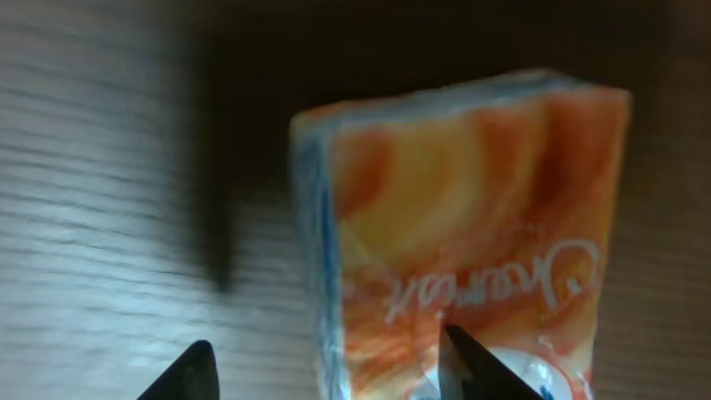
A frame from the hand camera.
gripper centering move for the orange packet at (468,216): Right 3.0 centimeters; up 2.9 centimeters
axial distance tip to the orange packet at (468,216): 1.2 centimeters
